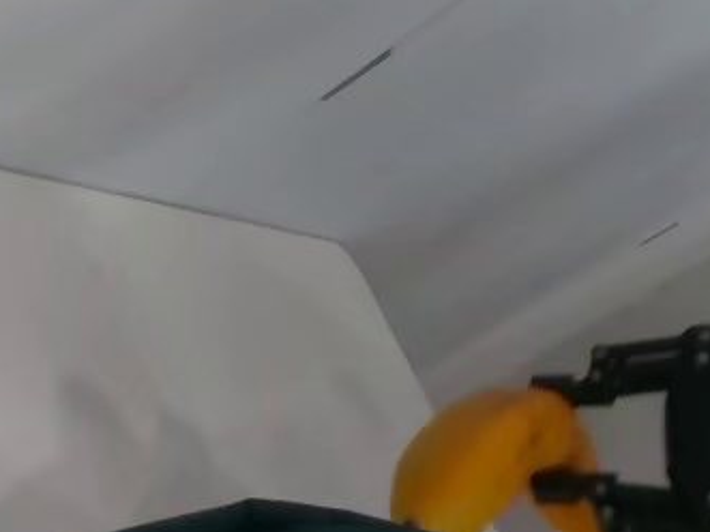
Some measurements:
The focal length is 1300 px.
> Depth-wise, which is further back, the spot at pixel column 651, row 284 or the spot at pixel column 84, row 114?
The spot at pixel column 651, row 284
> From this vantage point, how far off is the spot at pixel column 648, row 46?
811 mm
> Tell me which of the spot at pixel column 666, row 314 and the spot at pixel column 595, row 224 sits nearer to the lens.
The spot at pixel column 595, row 224
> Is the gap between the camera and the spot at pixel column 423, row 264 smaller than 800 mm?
No
